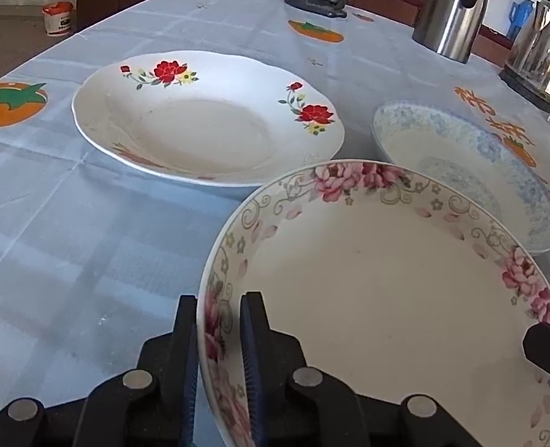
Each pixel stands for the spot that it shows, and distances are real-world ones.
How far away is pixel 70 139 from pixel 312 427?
229mm

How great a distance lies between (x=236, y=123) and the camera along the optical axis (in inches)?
10.36

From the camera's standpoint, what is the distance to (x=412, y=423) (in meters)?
0.07

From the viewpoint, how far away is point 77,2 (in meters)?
2.16

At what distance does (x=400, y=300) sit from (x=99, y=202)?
0.16 meters

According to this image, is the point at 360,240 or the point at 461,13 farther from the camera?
the point at 461,13

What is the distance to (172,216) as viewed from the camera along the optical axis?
0.19m

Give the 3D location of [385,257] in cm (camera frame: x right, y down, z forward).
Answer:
(5.3, 1.6, 17.3)

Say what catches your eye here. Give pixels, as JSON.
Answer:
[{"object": "kettle", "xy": [542, 49]}]

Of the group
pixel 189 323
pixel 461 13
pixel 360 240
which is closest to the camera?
pixel 189 323

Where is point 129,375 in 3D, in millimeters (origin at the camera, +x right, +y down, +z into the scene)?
(-31, 34, 74)

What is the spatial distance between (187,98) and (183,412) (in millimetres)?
248

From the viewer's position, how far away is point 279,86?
28.2 centimetres

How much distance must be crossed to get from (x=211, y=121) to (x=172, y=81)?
54 mm

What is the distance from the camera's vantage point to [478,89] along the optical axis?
0.54 meters

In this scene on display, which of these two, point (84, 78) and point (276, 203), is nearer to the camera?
point (276, 203)

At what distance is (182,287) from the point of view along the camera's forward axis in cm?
16.3

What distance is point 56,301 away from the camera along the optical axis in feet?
0.46
